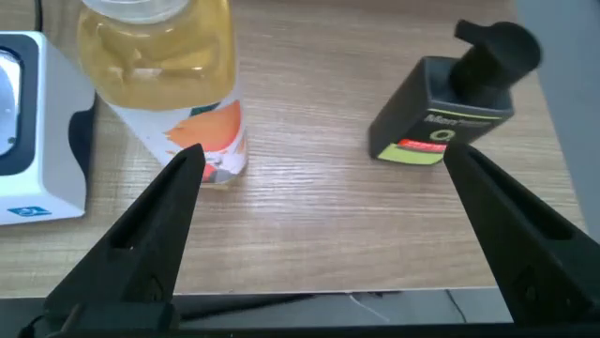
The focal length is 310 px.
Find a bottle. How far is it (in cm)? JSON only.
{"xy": [448, 104], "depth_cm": 18.9}
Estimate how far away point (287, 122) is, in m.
0.285
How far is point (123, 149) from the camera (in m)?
0.252
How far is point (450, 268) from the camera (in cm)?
26.7
